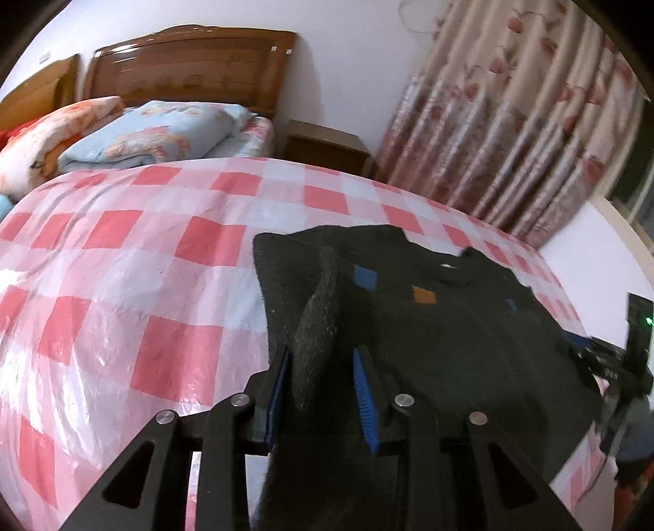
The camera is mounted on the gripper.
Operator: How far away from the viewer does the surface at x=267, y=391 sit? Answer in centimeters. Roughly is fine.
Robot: 8
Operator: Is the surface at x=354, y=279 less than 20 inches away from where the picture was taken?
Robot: Yep.
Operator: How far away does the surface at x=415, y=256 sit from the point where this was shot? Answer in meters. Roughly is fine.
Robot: 0.25
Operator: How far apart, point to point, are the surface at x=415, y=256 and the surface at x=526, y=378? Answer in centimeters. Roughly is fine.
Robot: 17
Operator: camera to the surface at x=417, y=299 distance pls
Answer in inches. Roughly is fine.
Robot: 8
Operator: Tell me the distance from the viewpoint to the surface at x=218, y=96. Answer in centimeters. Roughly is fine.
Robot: 109
